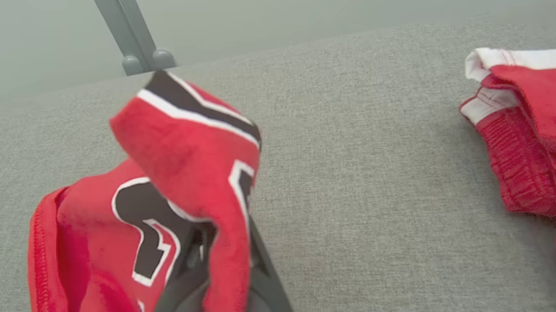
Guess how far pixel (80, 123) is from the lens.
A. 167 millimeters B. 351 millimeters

B

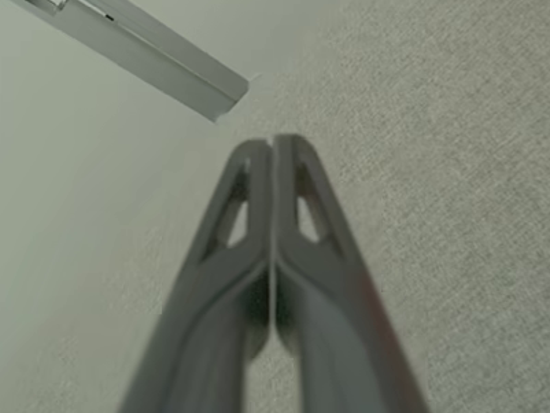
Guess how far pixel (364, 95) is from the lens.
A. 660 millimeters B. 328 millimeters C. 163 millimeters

B

